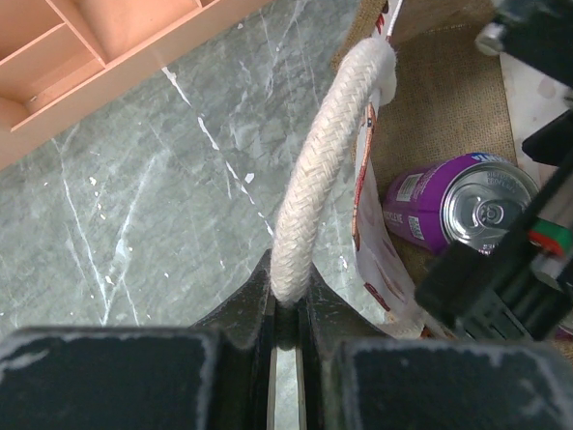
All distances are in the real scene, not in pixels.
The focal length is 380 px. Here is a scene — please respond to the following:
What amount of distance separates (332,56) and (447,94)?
96 millimetres

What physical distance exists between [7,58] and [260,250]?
217 millimetres

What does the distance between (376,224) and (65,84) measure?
26.1cm

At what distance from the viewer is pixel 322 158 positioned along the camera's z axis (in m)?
0.079

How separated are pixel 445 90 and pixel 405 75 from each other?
0.112 feet

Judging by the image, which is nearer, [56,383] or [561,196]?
[56,383]

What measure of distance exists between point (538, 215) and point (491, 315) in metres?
0.028

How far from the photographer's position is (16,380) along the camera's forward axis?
31 millimetres

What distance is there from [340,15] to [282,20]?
46mm

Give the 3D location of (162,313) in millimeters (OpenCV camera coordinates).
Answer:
(-102, 82, 314)

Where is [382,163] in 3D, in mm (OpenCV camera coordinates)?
(76, -41, 300)

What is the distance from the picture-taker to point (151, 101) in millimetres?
306

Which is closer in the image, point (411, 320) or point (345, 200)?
point (411, 320)

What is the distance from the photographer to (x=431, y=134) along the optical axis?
29.8cm

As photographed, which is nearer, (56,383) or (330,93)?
(56,383)

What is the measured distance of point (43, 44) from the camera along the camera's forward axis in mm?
250

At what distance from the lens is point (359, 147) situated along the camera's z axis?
167mm

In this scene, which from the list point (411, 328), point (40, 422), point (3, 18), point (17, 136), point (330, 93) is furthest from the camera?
point (17, 136)

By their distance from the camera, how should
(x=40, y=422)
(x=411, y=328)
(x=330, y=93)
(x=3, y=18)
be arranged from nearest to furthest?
(x=40, y=422) → (x=330, y=93) → (x=411, y=328) → (x=3, y=18)

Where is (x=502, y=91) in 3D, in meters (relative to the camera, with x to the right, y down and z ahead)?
(0.170, -0.097, 0.291)

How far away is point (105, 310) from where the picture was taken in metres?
0.316

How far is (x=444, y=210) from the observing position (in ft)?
0.628

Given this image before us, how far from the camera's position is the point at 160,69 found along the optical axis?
30.4 cm
